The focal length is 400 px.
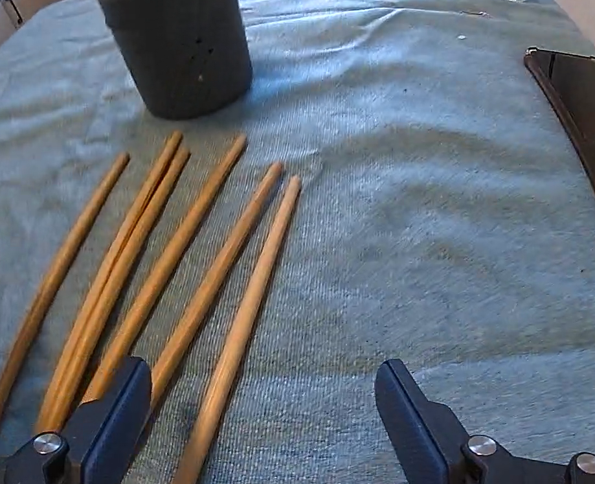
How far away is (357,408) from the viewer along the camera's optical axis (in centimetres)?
13.1

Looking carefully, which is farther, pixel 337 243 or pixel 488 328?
pixel 337 243

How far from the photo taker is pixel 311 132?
20.8 centimetres

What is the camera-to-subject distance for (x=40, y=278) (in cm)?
17.4

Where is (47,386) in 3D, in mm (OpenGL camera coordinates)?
(-110, -64, -142)

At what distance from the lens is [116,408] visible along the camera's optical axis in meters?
0.083

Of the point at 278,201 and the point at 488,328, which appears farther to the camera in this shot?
the point at 278,201

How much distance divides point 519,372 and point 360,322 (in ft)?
0.221

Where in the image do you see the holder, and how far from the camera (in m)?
(179, 26), 0.174 m

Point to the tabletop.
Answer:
(431, 265)

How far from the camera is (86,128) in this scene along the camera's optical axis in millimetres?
239

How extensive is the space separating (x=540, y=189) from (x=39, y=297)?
0.841 feet

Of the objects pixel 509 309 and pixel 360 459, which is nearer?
pixel 360 459

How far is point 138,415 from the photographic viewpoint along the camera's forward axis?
3.72 inches

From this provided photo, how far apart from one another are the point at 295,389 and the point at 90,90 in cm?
27.1

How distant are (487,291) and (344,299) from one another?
0.198 feet

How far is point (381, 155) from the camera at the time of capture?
0.194 metres

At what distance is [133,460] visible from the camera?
0.125 meters

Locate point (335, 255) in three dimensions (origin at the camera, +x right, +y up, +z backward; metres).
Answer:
(0.016, -0.006, -0.166)
